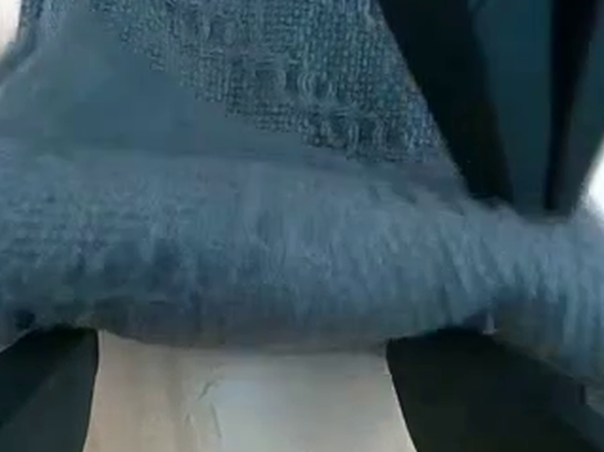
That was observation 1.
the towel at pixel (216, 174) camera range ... 9.7 cm.
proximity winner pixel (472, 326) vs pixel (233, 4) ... Pixel (472, 326).
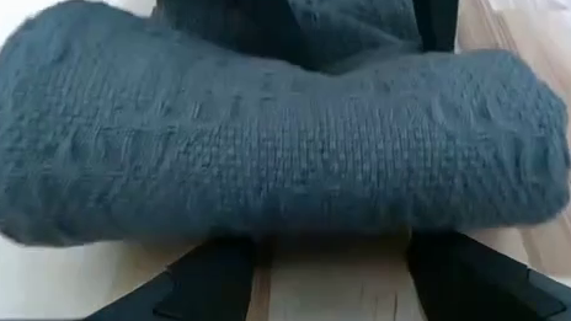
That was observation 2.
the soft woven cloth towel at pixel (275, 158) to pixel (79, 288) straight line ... 6.5 cm.
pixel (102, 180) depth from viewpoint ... 8.6 cm.
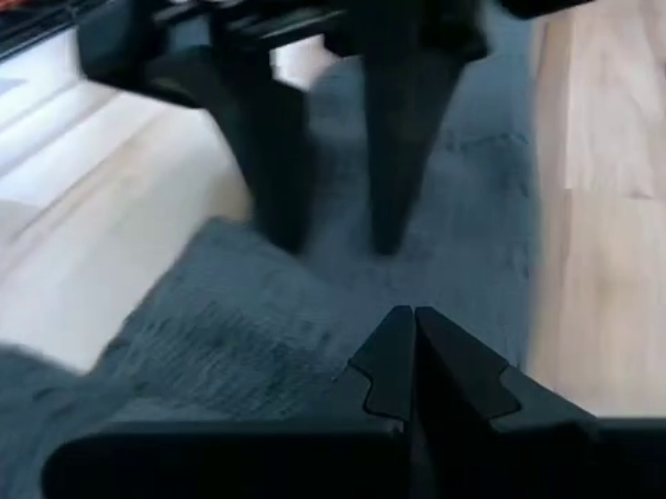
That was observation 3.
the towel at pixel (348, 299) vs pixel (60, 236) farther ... Pixel (60, 236).
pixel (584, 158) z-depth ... 18.9 cm.
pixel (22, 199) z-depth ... 22.8 cm.
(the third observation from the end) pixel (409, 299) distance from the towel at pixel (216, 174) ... 3.5 cm.
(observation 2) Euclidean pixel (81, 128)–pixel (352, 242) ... 7.3 cm.
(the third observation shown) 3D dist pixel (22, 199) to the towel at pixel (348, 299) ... 17.8 cm.
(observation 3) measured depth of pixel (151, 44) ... 17.4 cm.
